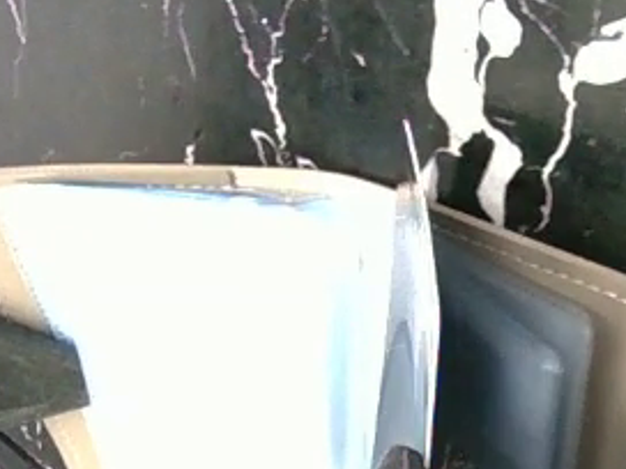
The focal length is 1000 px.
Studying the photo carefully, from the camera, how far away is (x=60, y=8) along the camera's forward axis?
9.51 inches

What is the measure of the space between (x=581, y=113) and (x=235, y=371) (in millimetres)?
96

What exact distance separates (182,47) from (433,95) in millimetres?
66

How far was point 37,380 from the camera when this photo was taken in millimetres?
221

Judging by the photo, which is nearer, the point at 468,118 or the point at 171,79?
the point at 468,118

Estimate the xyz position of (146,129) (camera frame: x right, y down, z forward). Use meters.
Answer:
(-0.035, -0.022, 0.232)

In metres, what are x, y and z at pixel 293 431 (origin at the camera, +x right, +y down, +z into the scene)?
(-0.004, 0.041, 0.209)

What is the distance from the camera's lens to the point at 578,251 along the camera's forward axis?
15.3 centimetres

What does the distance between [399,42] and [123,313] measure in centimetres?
8.3

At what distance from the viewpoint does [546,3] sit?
0.478 feet

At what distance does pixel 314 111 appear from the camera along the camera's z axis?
0.621 feet

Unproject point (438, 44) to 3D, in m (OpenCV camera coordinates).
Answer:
(0.020, -0.030, 0.163)

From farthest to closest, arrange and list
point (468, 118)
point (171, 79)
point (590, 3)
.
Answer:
point (171, 79) → point (468, 118) → point (590, 3)

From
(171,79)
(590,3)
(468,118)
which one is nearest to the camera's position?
(590,3)

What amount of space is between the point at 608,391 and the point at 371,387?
5.6 centimetres

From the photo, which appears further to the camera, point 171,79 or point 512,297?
point 171,79

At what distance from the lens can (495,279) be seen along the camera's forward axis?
6.35 inches

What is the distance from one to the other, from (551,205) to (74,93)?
0.438 ft

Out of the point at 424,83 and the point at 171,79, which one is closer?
the point at 424,83

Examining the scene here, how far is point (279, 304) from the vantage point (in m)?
0.197

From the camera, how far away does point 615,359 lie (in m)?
0.148

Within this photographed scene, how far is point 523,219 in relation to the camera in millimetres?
159

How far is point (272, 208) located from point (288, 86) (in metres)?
0.023
